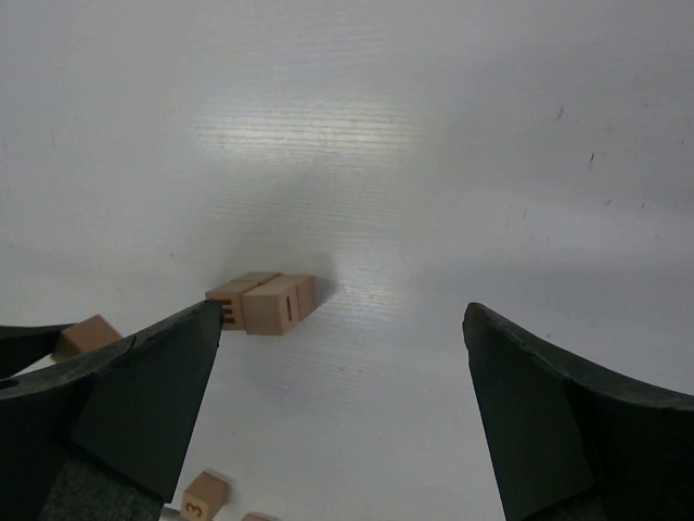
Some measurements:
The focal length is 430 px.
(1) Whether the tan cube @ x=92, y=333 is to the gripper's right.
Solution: no
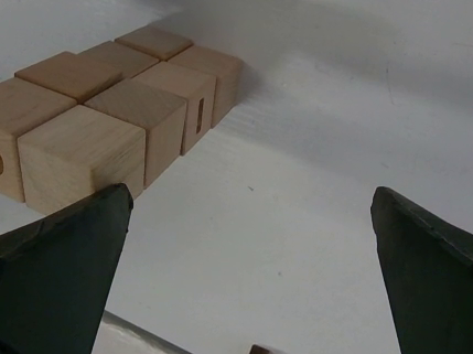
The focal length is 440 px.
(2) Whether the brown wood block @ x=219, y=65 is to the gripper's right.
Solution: no
